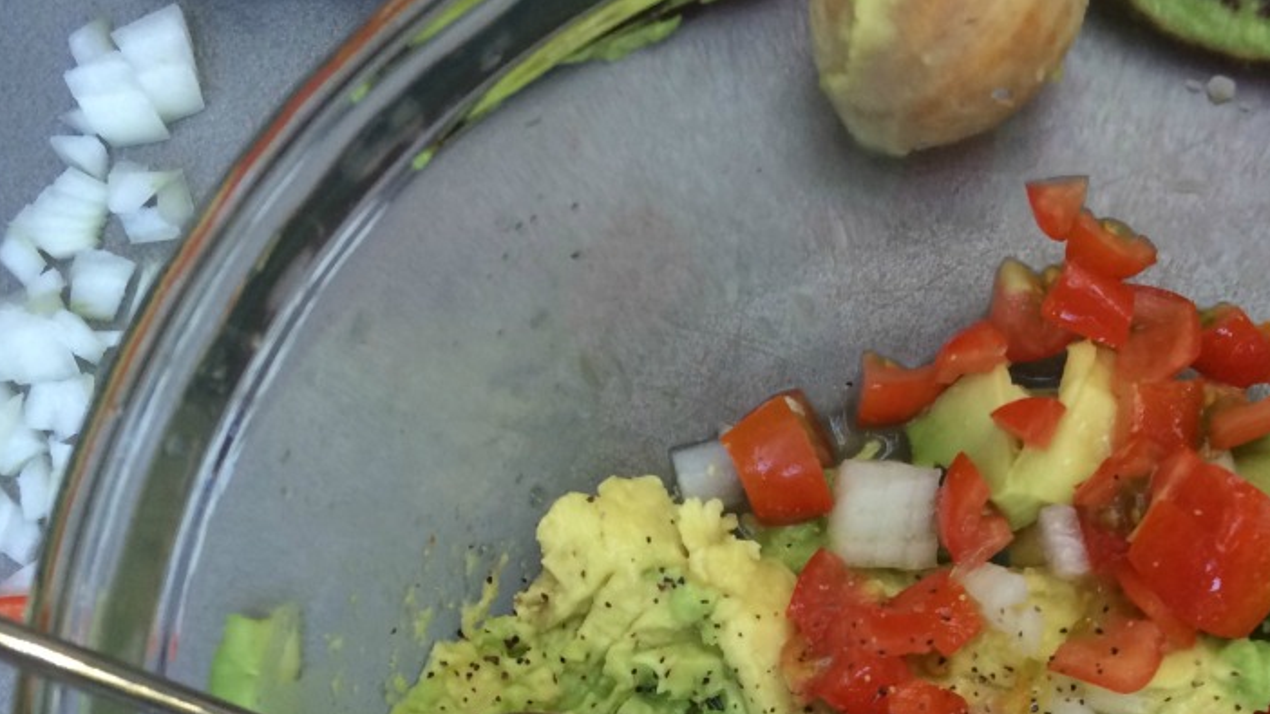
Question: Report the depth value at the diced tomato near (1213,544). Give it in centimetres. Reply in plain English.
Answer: That's 28.0 centimetres.

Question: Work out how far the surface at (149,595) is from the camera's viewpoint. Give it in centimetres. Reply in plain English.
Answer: Looks like 29.5 centimetres.

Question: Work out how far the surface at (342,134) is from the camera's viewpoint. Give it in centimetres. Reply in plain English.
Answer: 29.1 centimetres from the camera.

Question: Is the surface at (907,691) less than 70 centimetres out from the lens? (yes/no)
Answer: Yes.

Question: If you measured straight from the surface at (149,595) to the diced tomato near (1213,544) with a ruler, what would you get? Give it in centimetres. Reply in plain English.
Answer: Around 14.0 centimetres, point to point.

